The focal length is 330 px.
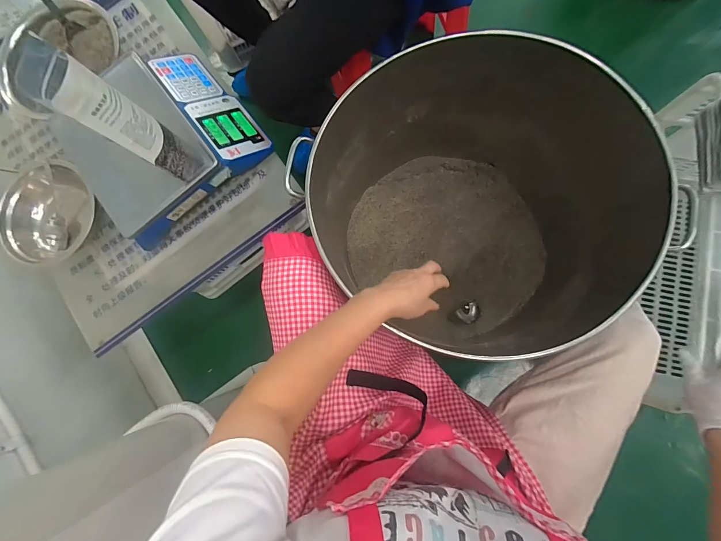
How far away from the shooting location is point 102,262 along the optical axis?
0.712 meters

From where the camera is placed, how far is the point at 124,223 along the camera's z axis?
631mm

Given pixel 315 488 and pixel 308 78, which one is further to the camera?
pixel 308 78

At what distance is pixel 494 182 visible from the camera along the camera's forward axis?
36.00 inches

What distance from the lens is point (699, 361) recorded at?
496 mm

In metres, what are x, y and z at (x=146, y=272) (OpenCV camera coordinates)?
(-0.457, 0.004, 0.707)

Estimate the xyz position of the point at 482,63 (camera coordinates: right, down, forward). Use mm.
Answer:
(255, -432, 690)

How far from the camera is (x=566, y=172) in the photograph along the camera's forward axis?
0.709 meters

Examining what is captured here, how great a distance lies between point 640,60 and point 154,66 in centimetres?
150.7

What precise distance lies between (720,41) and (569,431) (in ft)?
4.122

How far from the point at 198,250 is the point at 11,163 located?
1.699 ft

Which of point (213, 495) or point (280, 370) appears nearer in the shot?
point (213, 495)

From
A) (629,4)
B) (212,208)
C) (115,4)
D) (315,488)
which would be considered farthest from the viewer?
(629,4)

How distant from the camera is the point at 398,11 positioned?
60.9cm

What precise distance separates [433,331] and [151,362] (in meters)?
0.858

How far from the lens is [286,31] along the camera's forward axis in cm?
58.9

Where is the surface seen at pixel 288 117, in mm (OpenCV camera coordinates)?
(-138, -295, 640)

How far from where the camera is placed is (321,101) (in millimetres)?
634

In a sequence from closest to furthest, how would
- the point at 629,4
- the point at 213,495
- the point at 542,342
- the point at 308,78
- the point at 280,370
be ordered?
the point at 213,495, the point at 280,370, the point at 542,342, the point at 308,78, the point at 629,4

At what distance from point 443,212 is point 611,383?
57.5 centimetres

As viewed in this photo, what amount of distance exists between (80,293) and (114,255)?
110 millimetres

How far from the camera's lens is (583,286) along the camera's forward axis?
23.16 inches

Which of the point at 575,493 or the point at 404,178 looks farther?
the point at 404,178
